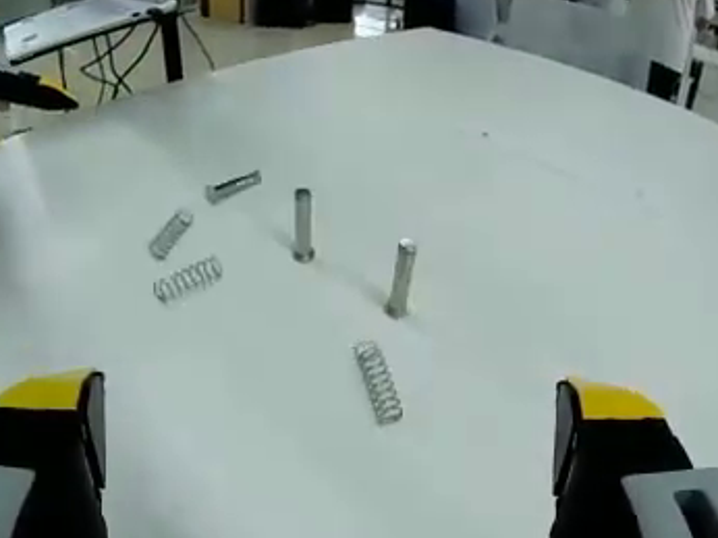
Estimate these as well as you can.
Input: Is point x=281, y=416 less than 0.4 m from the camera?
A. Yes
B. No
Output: A.
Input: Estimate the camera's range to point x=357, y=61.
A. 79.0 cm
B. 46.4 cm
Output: A.
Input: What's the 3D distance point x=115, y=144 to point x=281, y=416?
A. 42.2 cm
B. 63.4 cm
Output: A.
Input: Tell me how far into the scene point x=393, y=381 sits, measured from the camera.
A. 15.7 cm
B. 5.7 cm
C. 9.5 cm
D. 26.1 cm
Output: D.
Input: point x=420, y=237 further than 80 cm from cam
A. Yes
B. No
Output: B.
